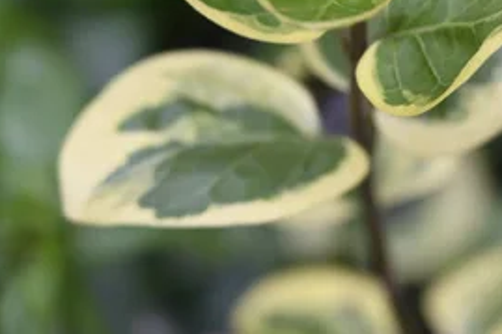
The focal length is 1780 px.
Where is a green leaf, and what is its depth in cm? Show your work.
Pixel: (202, 148)
Opposite edges: (64, 152), (355, 144)
Apparent size = sqrt((355 - 64)^2 + (152 - 144)^2) = 291 px
Physical size ≈ 3.7 cm
Distance from the camera = focal length * physical size / apparent size = 1780 * 3.7 / 291 = 22.6 cm
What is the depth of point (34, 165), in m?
0.288
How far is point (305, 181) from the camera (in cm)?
22.1
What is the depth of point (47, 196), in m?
0.288
